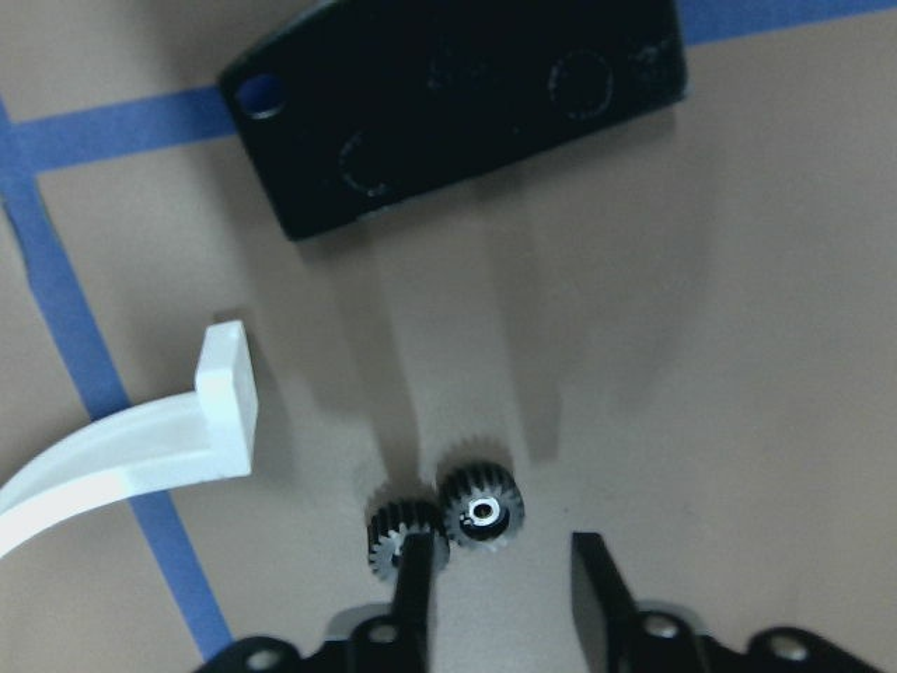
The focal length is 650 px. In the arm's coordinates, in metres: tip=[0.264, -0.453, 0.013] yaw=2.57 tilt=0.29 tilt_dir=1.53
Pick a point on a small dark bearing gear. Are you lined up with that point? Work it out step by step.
Small dark bearing gear: at (481, 498)
Where the gripper would land: (492, 540)
Error right in the picture ~ -0.003 m
Error up in the picture ~ 0.014 m
Picture right, in the arm's axes = (cos(yaw), sin(yaw)) = (cos(2.57), sin(2.57)) = (-0.841, 0.541)
Picture up, in the arm's axes = (-sin(yaw), cos(yaw)) = (-0.541, -0.841)
Move = error right * picture right + error up * picture up = -0.003 * (-0.841, 0.541) + 0.014 * (-0.541, -0.841) = (-0.005, -0.013) m
Goal = tip + move = (0.264, -0.453) + (-0.005, -0.013) = (0.259, -0.466) m
Length of the move = sqrt((-0.005)**2 + (-0.013)**2) = 0.014 m
Lined up (within 0.02 m)? 0.014 < 0.02, so yes
